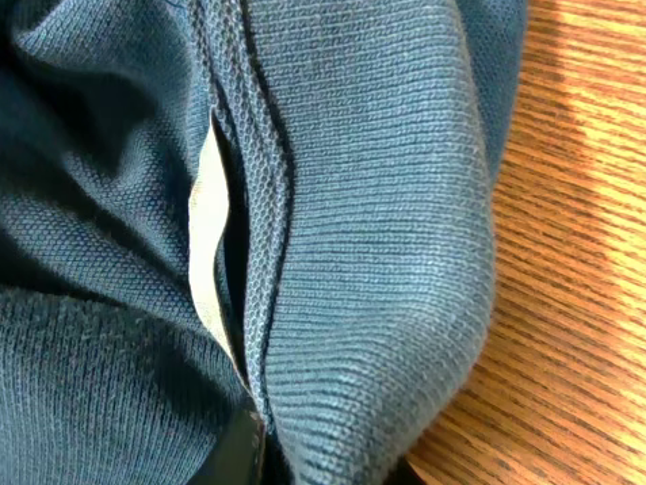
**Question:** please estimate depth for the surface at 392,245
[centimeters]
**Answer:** 8.8

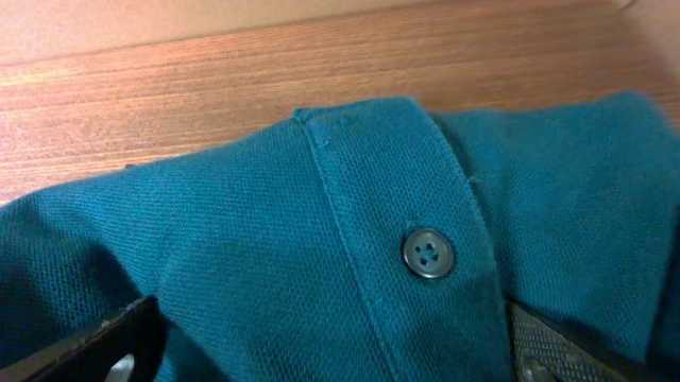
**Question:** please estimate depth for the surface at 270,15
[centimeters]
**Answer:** 26.3

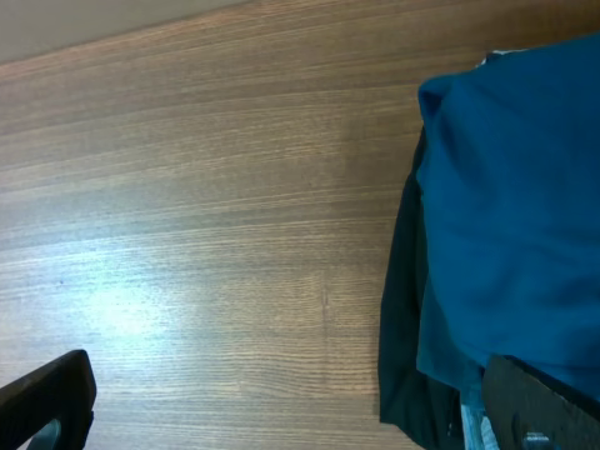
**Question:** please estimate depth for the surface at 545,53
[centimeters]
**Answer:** 23.5

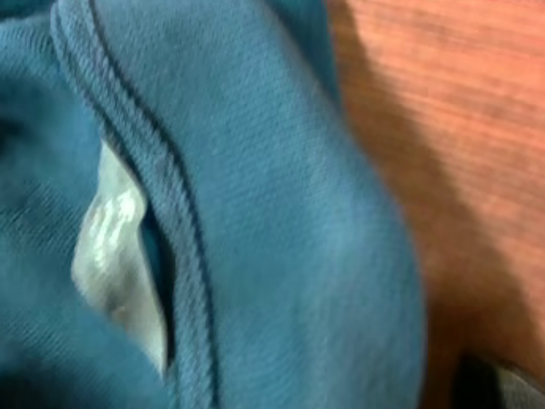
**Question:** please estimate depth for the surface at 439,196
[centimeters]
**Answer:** 11.1

